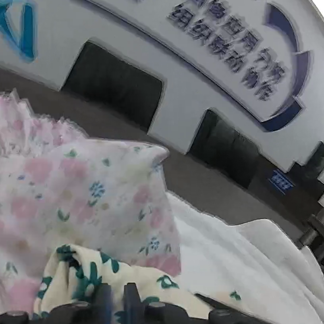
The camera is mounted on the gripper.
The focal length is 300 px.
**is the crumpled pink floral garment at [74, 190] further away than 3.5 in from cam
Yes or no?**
yes

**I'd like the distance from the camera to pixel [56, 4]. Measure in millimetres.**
Maybe 1907 mm.

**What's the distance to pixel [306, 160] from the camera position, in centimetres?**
Pixel [306, 160] sits about 368.1 cm away.

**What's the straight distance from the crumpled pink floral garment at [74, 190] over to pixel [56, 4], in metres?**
It comes to 2.229 m.

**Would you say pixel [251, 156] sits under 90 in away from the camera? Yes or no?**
yes

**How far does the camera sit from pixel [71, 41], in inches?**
I'd say 82.2 in.

